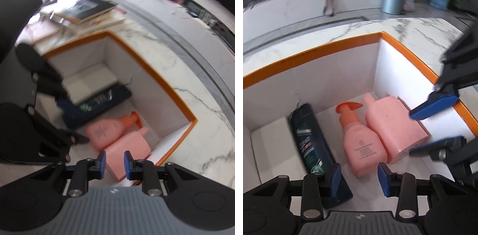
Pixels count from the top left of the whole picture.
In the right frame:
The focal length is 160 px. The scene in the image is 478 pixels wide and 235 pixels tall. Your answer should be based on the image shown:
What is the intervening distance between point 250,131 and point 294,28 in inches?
53.33

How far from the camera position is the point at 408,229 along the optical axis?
4.7 cm

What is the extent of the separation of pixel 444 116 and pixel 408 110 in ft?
0.198

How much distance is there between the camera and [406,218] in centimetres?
5.5

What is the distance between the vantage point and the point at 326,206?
15.3cm

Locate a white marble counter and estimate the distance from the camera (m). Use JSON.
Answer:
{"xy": [414, 30], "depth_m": 0.430}

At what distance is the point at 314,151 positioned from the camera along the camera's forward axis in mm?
175

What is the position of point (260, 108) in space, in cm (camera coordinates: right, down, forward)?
(-12.2, -1.2, 17.0)

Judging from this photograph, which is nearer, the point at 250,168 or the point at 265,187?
the point at 265,187

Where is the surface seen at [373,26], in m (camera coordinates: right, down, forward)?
(0.038, -0.267, 0.421)

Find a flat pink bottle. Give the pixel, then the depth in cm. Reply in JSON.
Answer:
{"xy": [394, 126], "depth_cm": 18.1}

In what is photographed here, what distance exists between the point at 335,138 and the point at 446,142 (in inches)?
6.07

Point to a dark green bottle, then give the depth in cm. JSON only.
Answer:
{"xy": [310, 141], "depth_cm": 18.2}

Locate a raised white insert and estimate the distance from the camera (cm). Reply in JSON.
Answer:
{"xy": [270, 139], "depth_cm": 18.2}

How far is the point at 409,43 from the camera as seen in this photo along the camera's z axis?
0.381 m

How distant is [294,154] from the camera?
0.574 ft

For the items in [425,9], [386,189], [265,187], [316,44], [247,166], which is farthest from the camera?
[425,9]

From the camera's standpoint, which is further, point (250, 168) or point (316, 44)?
point (316, 44)

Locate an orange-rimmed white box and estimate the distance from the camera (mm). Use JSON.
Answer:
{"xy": [298, 54], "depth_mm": 151}

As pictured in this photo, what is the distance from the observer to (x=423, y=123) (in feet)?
0.600

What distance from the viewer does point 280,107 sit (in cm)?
18.9

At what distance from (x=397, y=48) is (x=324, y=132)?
0.147 meters
